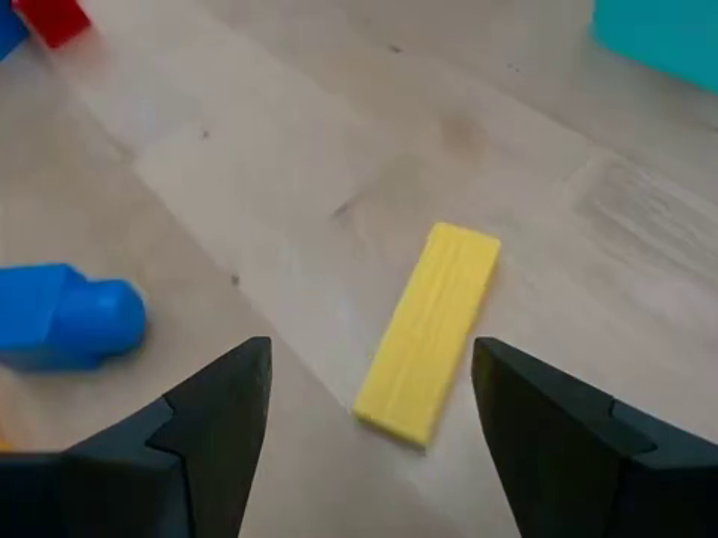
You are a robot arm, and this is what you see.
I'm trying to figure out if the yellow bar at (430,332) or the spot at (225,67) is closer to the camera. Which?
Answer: yellow bar at (430,332)
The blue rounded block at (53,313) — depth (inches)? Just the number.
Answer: 6.2
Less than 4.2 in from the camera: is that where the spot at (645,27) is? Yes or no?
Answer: No
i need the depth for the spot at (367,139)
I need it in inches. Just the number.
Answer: 8.3
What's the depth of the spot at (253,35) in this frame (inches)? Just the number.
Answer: 10.2
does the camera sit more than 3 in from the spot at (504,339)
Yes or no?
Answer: Yes
